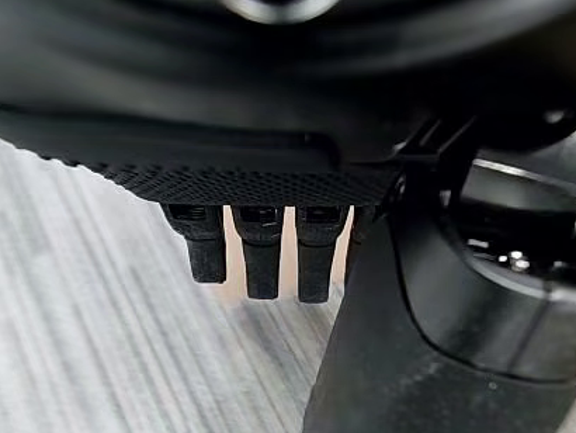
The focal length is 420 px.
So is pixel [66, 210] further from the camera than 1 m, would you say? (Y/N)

N

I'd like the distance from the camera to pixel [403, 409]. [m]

0.057

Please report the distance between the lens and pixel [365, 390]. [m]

0.060

